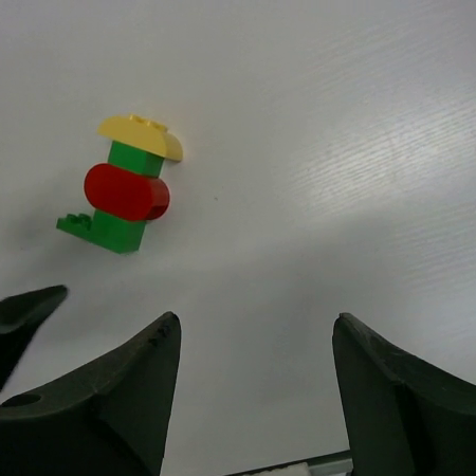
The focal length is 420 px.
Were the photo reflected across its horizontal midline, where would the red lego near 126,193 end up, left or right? left
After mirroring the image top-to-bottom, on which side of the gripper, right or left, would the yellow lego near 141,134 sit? left
